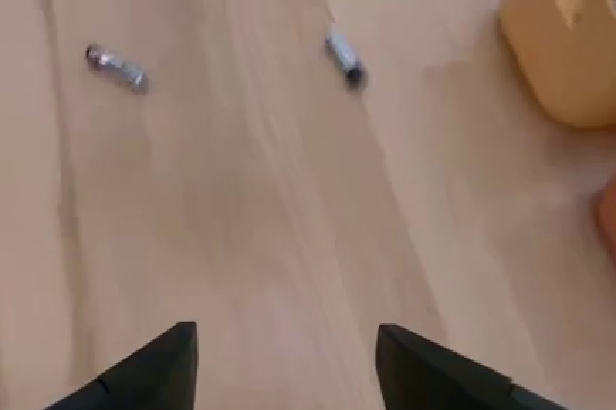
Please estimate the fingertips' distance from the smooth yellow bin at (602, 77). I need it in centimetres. 25.5 centimetres.
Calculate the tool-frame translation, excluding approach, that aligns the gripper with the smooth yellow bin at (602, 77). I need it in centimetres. Right by 18.1 centimetres; up by 6.0 centimetres.
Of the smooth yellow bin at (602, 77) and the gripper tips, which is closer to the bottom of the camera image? The gripper tips.
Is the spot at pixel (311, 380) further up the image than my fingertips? No.
